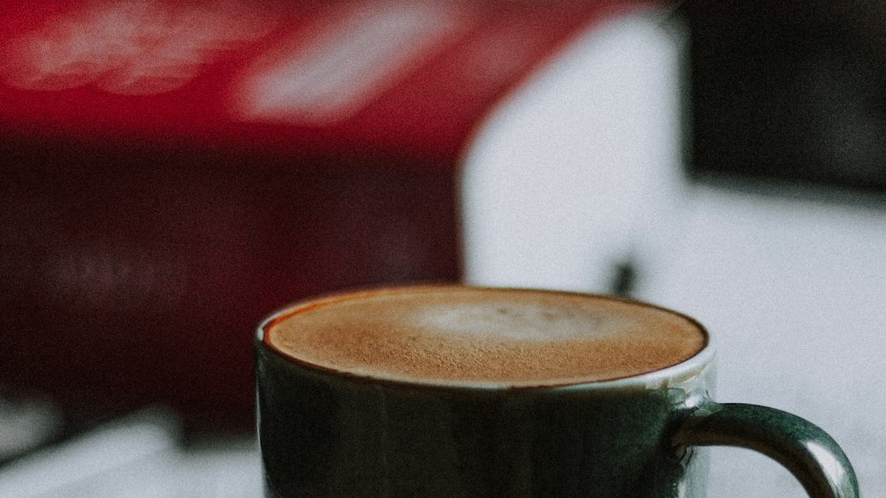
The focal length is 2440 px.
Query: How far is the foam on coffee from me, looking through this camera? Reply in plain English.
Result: 42.5 centimeters, roughly.
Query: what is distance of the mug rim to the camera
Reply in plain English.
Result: About 38.7 centimeters from the camera.
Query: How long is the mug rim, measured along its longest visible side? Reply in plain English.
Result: It's about 7.6 centimeters long.
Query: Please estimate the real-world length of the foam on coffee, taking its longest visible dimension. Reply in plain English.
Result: close to 7.6 centimeters
